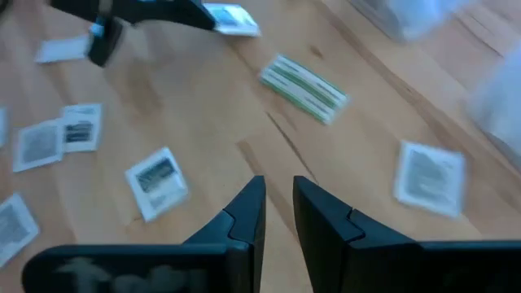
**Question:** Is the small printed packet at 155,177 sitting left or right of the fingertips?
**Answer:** left

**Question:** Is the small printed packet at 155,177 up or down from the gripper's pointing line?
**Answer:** down

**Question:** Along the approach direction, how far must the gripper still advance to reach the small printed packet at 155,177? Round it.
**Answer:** roughly 13 centimeters

